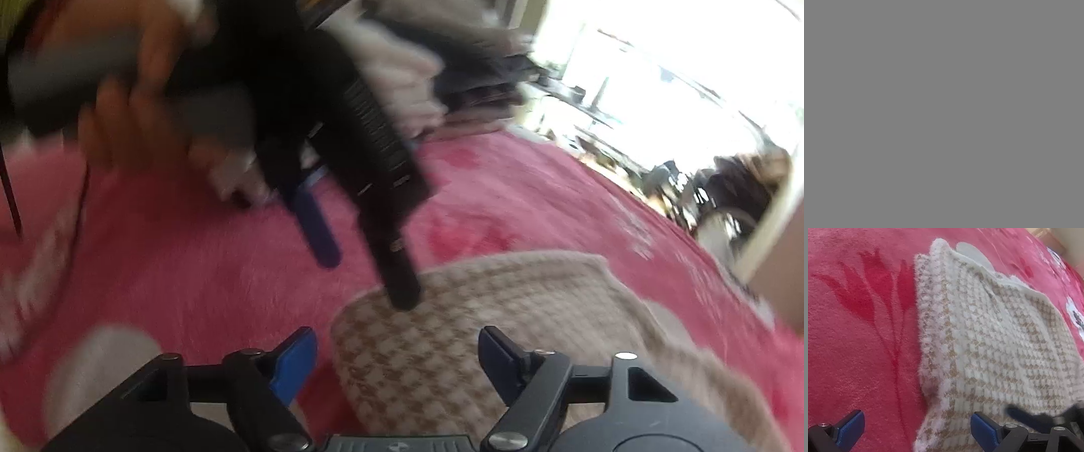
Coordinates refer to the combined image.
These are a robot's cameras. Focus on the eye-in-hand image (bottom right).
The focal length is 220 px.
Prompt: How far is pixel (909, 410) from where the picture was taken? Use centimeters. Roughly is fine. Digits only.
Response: 20

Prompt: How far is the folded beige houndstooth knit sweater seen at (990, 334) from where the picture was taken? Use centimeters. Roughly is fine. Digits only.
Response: 25

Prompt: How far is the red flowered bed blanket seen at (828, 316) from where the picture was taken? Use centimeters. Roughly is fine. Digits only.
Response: 18

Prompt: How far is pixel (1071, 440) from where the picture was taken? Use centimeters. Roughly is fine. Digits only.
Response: 8

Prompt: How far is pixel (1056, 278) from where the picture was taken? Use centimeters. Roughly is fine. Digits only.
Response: 80

